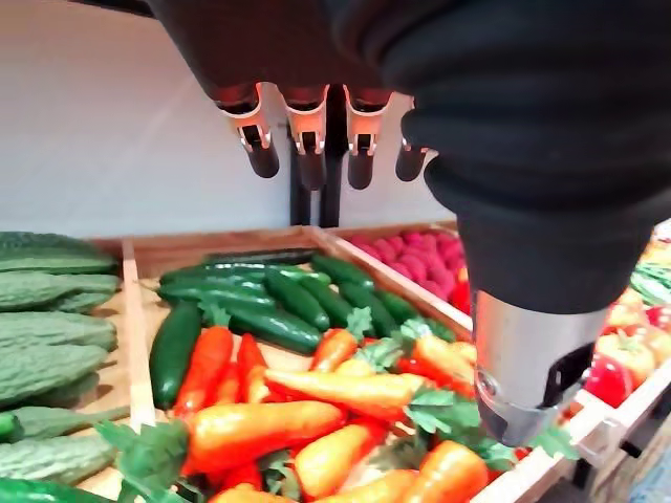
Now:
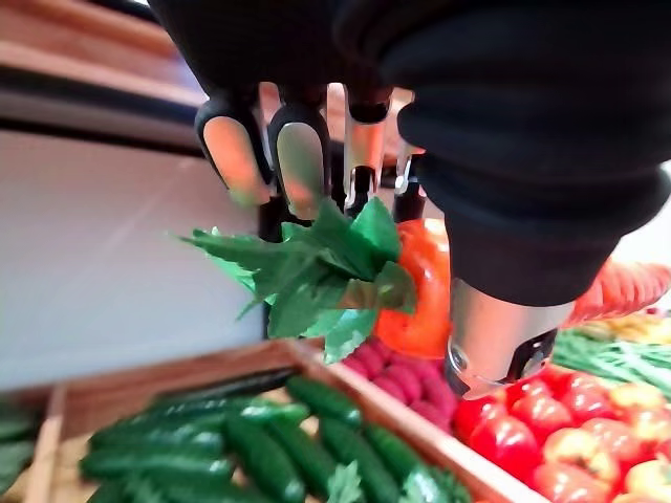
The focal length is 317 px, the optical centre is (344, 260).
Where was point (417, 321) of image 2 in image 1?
hidden
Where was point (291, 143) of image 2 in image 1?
moved
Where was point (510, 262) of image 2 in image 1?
on the gripper
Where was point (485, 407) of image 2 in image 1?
hidden
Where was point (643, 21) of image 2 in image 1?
on the gripper
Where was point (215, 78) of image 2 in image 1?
on the gripper
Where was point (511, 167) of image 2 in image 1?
on the gripper
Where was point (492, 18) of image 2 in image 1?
on the gripper
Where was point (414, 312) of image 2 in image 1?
hidden
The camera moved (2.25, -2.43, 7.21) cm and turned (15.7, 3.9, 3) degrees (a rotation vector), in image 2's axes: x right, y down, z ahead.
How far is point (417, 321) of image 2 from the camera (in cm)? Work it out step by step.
In image 1: hidden, so can't triangulate
Estimated depth ≈ 11.1 cm
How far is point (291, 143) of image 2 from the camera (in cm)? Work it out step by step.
In image 1: it moved, so can't triangulate
Estimated depth ≈ 10.2 cm
